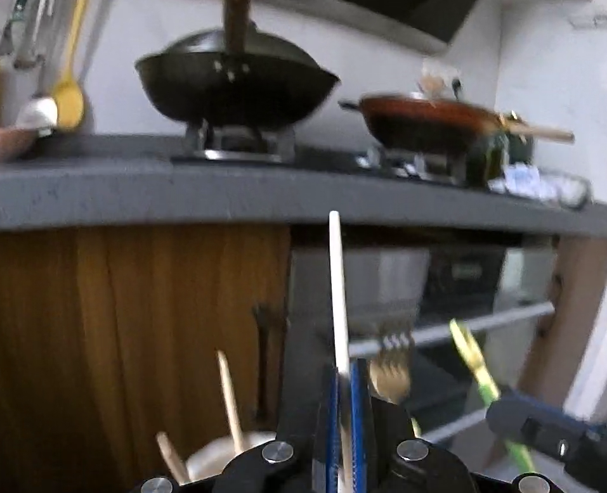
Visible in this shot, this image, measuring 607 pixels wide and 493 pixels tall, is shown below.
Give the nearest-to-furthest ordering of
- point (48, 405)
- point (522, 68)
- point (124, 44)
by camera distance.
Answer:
point (48, 405)
point (124, 44)
point (522, 68)

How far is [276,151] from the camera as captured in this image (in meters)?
0.66

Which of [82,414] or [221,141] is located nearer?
[82,414]

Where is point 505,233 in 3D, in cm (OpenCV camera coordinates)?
(37.9, -3.0, 66.8)

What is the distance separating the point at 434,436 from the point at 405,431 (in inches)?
23.20

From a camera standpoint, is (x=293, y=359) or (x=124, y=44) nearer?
(x=293, y=359)

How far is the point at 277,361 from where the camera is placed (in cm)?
43.6

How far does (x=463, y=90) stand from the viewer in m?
1.19

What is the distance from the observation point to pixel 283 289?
0.42 metres

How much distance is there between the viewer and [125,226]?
32.6cm

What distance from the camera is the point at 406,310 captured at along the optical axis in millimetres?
515

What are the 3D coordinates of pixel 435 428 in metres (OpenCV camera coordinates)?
(0.228, 0.319, 0.606)

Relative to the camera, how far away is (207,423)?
0.41 meters

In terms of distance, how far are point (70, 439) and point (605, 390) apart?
54.05 inches

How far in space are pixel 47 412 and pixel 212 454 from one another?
266mm

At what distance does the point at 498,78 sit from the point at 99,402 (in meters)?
1.52

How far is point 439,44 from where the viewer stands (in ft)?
3.37
